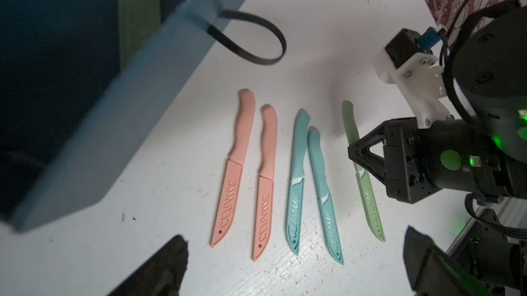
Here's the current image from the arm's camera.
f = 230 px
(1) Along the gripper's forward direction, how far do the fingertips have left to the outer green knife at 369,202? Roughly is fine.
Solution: 13 cm.
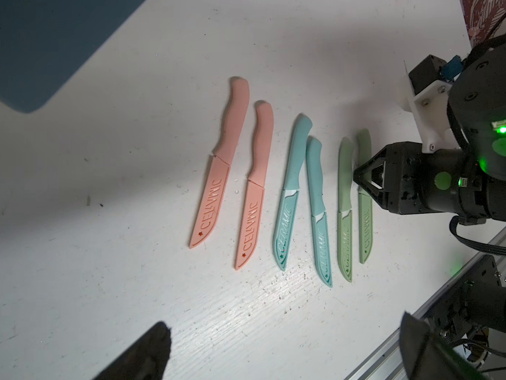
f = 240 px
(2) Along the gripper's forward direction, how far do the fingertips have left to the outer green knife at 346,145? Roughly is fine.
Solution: 26 cm.
